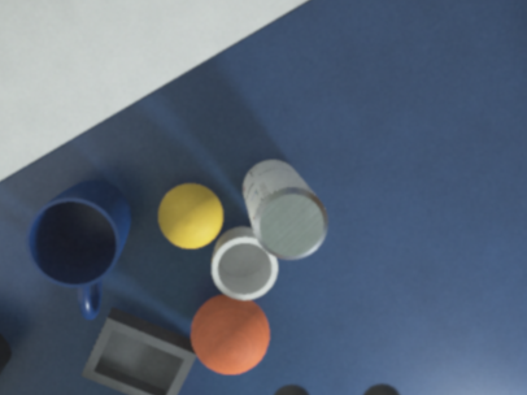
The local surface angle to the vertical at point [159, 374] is 90°.
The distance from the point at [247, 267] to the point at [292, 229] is 15cm.
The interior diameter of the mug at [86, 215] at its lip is 7cm.
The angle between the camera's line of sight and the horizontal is 76°.
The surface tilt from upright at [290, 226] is 90°.
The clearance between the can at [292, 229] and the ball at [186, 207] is 2cm.
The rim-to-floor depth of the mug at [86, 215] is 9cm.
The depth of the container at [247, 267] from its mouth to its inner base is 4cm.
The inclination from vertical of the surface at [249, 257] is 90°.
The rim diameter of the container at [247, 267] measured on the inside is 5cm.
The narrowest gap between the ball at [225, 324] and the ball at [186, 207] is 5cm.
